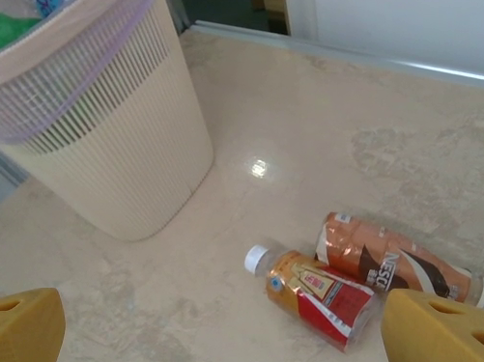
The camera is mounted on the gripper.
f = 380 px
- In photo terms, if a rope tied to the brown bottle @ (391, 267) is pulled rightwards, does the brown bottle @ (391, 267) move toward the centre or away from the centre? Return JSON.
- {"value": "away from the centre"}
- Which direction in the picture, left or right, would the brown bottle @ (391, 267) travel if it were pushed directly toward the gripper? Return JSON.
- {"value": "left"}
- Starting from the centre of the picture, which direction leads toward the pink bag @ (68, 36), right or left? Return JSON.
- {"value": "left"}
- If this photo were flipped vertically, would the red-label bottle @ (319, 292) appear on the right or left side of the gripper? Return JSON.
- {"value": "right"}
